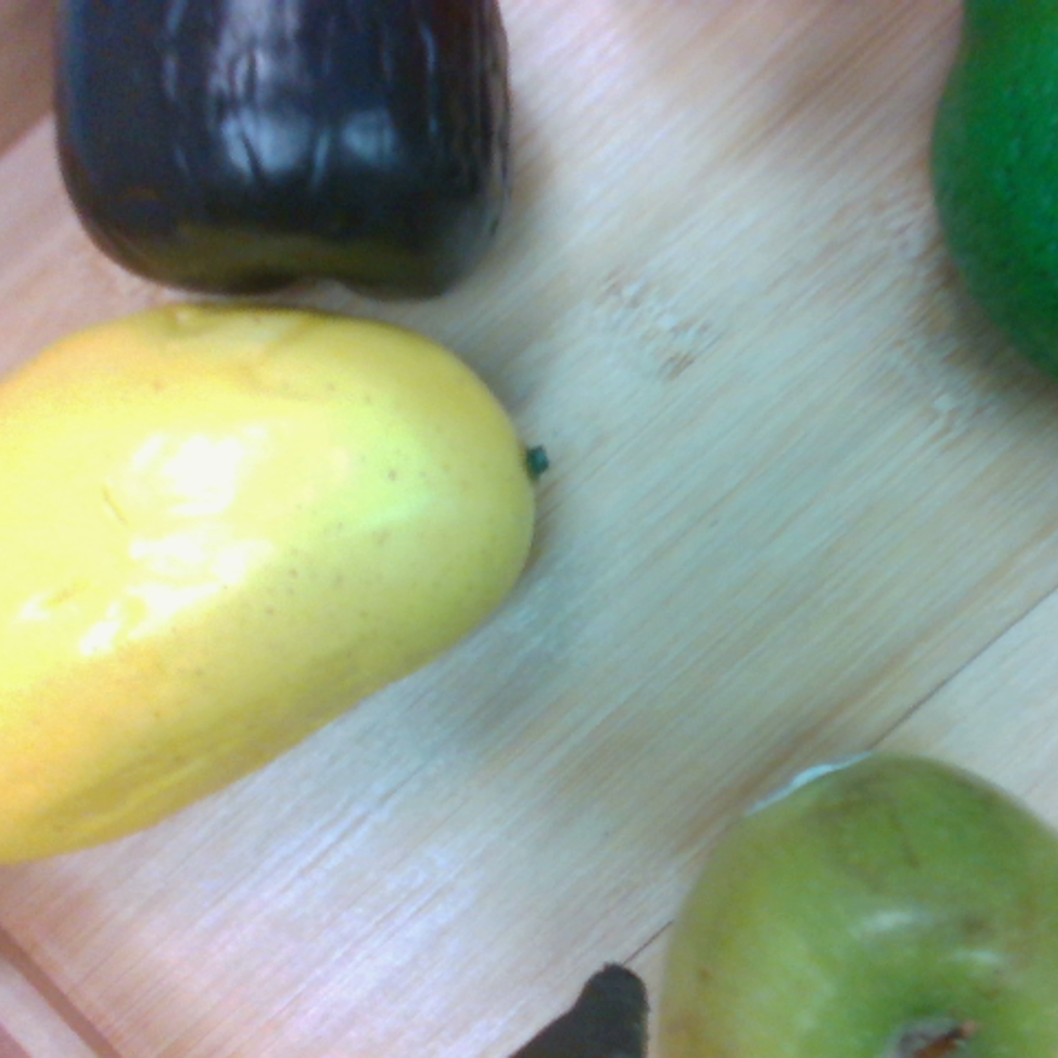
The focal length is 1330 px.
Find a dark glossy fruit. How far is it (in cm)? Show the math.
Location: (278, 133)
Edges: (58, 148), (508, 148)
Size in pixels = 508 - 58 = 450 px
Physical size ~ 5.8 cm
Distance = focal length * physical size / size in pixels = 1330 * 5.8 / 450 = 17.1 cm
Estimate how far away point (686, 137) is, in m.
0.229
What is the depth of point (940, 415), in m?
0.230
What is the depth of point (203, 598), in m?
0.171
